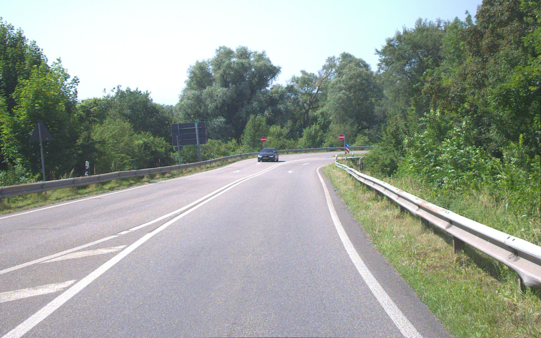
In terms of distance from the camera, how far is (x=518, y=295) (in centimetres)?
934

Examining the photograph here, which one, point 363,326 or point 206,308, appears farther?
point 206,308

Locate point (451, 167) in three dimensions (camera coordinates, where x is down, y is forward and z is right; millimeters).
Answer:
(66, 39250, 7430)

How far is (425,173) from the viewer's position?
1623 inches

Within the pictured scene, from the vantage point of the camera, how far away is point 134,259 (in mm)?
13879

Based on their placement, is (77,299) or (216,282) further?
(216,282)

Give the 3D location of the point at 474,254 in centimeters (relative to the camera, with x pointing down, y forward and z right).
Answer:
(123, 1340, 285)

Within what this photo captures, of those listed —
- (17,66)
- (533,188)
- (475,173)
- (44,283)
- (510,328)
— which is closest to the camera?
(510,328)

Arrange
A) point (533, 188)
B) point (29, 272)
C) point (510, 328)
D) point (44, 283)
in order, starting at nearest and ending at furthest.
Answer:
1. point (510, 328)
2. point (44, 283)
3. point (29, 272)
4. point (533, 188)

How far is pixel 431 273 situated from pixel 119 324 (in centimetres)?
484

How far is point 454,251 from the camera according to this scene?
1485 cm

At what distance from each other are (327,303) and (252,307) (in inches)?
33.7

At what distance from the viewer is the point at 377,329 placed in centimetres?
866

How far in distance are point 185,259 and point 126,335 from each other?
5894mm

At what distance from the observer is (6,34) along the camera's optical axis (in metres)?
55.2

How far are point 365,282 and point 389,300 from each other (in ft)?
4.64

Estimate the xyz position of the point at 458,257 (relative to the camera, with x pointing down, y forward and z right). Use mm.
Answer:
(1291, 13587, 2674)

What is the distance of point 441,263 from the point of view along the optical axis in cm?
1342

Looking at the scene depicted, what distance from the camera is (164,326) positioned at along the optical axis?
338 inches

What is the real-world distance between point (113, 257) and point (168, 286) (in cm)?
336

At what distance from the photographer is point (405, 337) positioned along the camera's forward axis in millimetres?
8172

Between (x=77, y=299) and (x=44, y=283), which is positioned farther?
(x=44, y=283)

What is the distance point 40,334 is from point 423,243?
8565 millimetres
